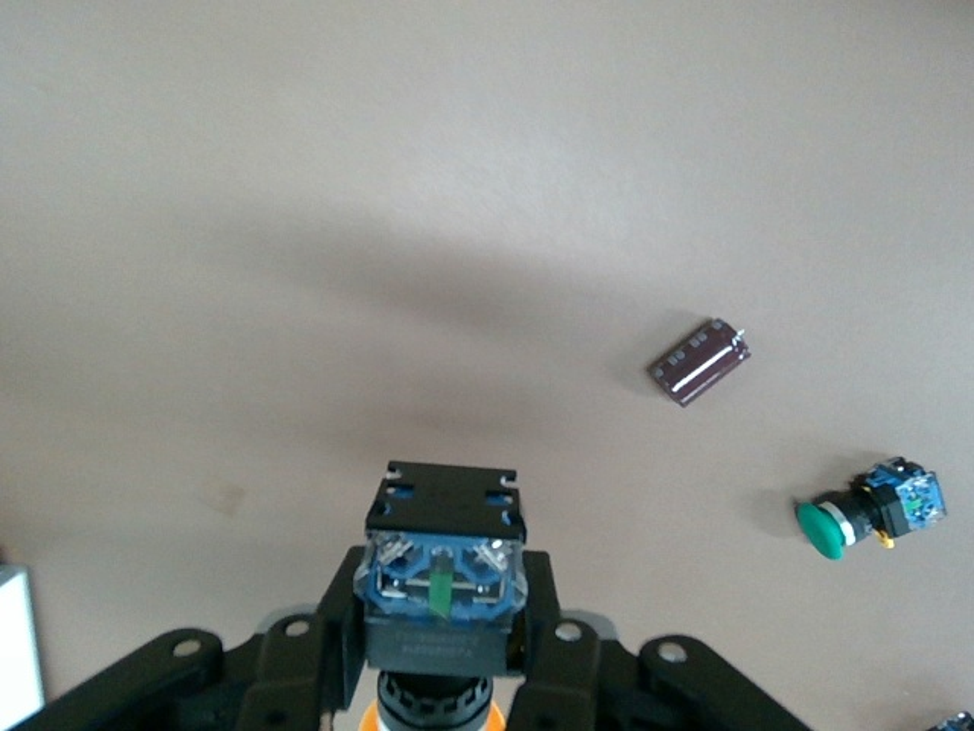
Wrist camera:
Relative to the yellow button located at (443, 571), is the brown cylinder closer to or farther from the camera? farther
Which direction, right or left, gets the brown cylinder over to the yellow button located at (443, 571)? left
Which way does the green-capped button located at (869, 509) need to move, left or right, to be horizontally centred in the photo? left
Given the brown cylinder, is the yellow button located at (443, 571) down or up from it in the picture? down
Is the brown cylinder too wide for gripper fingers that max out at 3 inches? no
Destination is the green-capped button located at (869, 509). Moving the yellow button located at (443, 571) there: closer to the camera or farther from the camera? farther
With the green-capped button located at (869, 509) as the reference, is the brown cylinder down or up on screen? up
